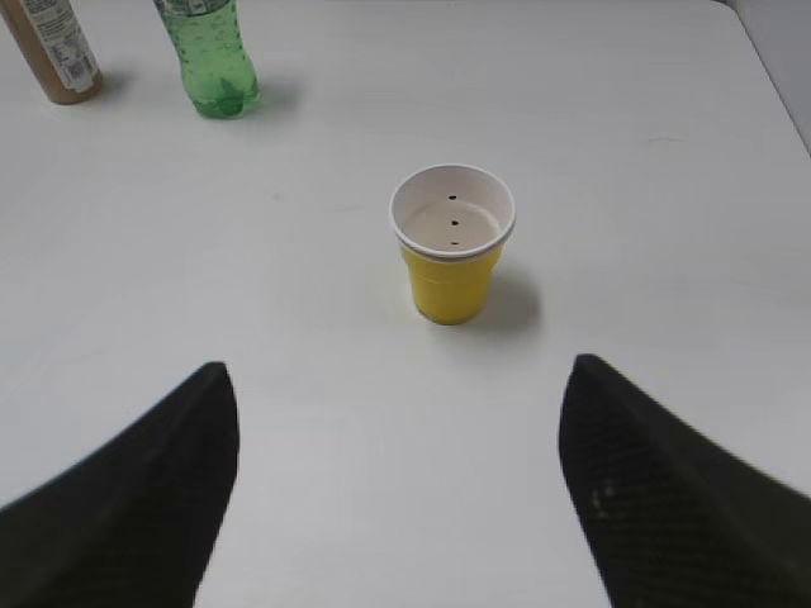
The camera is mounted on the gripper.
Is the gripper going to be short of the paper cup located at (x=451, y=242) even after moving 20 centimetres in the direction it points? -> yes
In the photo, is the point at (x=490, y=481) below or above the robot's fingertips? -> below
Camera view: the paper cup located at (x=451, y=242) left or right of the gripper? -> right
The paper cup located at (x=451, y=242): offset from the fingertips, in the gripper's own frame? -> right 3.5 centimetres, then down 6.3 centimetres, then forward 25.8 centimetres
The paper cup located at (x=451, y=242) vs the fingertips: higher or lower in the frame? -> higher
